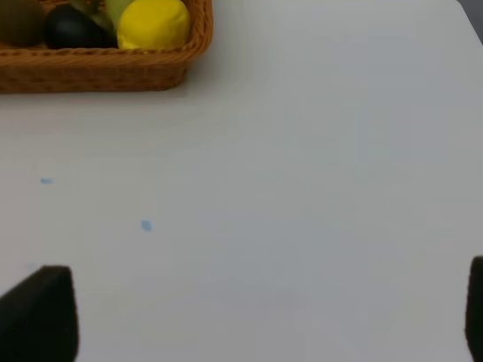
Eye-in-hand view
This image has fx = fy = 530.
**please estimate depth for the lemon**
507 mm

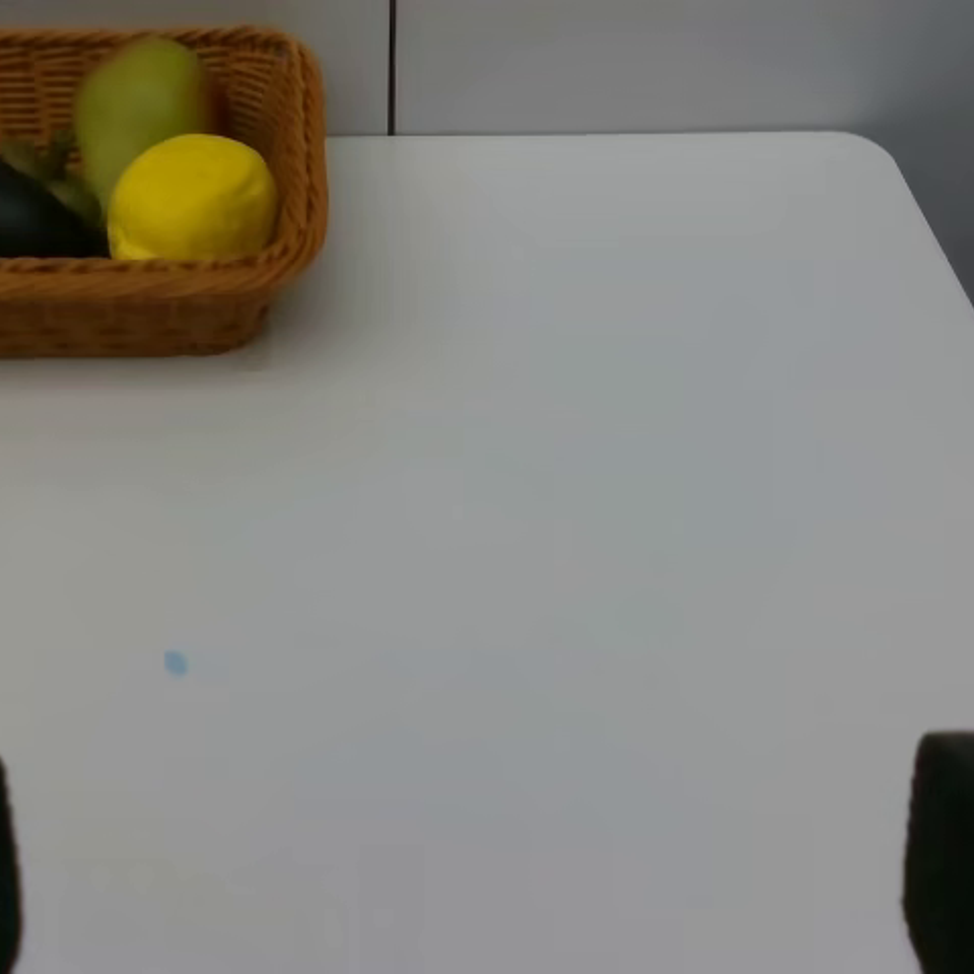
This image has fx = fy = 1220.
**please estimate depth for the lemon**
507 mm

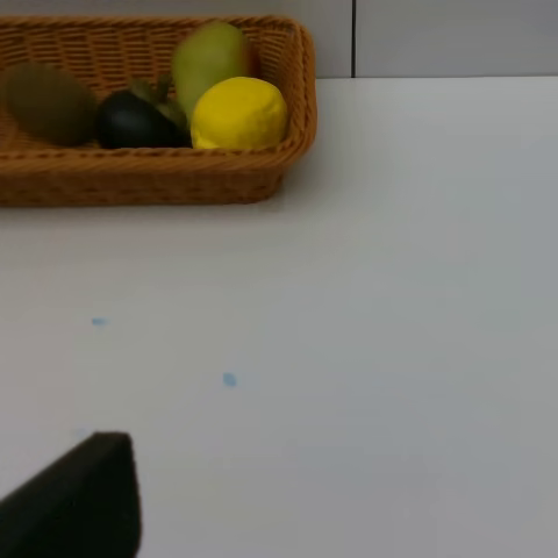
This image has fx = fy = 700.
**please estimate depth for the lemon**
507 mm

